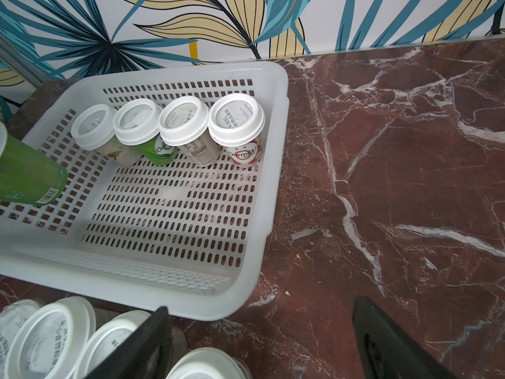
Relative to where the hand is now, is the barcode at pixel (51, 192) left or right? left
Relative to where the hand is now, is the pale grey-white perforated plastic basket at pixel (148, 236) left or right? left
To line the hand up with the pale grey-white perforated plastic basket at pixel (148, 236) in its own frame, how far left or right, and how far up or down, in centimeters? 16.2 cm left, 10.5 cm down
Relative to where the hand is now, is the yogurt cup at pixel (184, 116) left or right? left
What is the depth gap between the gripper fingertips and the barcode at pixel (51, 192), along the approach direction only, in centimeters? around 13.8 cm
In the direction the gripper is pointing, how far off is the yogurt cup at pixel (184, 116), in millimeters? around 239 mm
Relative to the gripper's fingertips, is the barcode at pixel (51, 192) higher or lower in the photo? higher
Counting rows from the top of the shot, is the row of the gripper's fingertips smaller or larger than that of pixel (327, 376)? smaller
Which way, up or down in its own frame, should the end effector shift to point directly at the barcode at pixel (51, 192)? down
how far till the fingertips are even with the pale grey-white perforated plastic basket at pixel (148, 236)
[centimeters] around 17.6 cm
